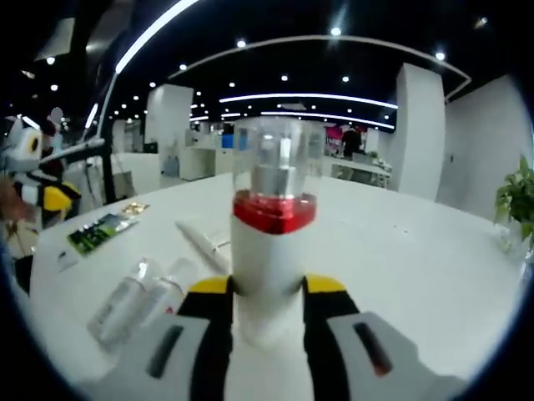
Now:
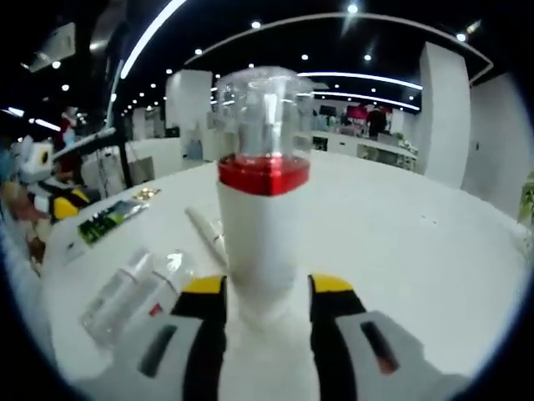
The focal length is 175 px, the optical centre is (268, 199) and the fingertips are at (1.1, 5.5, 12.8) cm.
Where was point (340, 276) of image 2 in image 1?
[332, 276]
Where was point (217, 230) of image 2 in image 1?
[214, 243]
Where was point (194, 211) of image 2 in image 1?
[186, 225]
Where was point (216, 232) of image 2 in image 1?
[213, 244]
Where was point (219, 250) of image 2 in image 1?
[218, 261]
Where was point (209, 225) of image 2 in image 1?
[205, 238]
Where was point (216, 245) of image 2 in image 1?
[216, 257]
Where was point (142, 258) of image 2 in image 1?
[143, 267]
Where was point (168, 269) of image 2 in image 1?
[176, 276]
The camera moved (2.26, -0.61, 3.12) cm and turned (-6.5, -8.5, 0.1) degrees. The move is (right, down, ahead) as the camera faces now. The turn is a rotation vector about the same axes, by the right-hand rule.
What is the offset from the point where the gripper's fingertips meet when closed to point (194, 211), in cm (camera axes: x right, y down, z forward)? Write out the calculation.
Match in image 1: (186, 225)
Lens distortion: too large to triangulate
Depth ≈ 26.9 cm
Right of the camera ≈ -12.1 cm
Down from the camera ≈ 2.1 cm
Offset = (right, down, depth) - fingertips = (-12.1, 2.1, 26.9) - (1.1, 5.5, 12.8) = (-13.2, -3.4, 14.1) cm
If I closed now, would that point be between the fingertips? no
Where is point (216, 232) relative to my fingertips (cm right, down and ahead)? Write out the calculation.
Match in image 1: (213, 244)
Lens distortion: small
With the camera's turn undone = (213, 244) rotated by (6.5, 8.5, -0.1) degrees = (241, 222)
Shift in x = 241 - 216 = 25 px
Pixels from centre = 241 - 268 = -27 px
Depth = (focal length × move right - pixels from centre × move ahead) / shift = (175 × 2.26 - (-27) × 3.12) / 25 = (395.5 - (-84.24)) / 25 = 479.74 / 25 = 19.2 cm
Right of the camera ≈ -6.0 cm
Down from the camera ≈ 3.8 cm
Offset = (right, down, depth) - fingertips = (-6.0, 3.8, 19.2) - (1.1, 5.5, 12.8) = (-7.1, -1.7, 6.4) cm
If I closed now, would that point be between the fingertips? no
